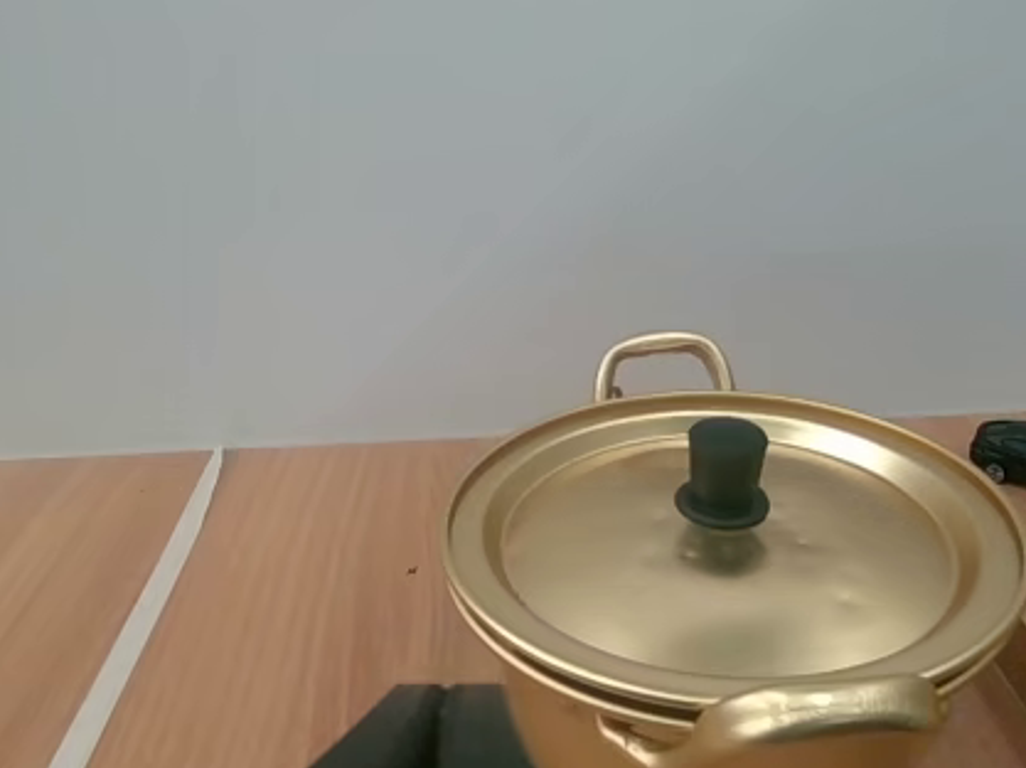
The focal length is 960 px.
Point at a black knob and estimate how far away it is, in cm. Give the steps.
Pixel: (722, 498)
Edge pixels: (722, 417), (722, 528)
Apparent size = 528 - 417 = 111 px
True size: about 3.2 cm
Distance = focal length * true size / apparent size = 960 * 3.2 / 111 = 27.7 cm
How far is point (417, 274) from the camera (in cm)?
45.7
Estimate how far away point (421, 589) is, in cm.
38.8
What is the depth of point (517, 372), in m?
0.486
